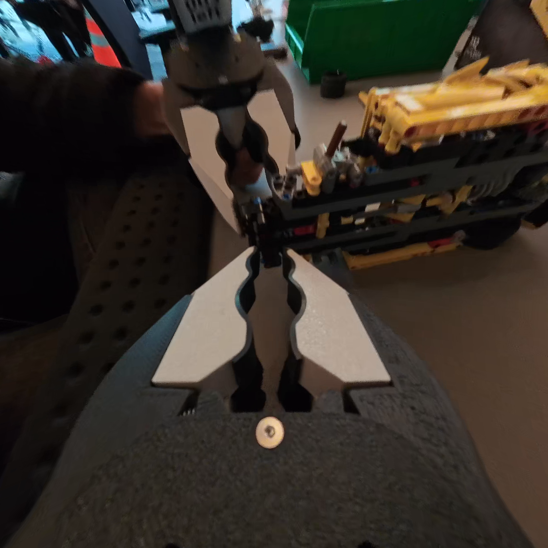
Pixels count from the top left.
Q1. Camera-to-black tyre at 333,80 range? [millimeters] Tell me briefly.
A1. 380 millimeters.

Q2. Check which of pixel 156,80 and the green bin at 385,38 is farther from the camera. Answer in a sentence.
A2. Pixel 156,80, it's more distant.

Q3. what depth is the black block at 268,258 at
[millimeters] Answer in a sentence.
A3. It's 163 millimeters away.

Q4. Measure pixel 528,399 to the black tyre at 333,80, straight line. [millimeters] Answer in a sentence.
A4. My estimate is 467 millimeters.

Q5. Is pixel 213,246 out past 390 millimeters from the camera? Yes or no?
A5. no

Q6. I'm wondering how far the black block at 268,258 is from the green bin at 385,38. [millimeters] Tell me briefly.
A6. Best guess: 493 millimeters.

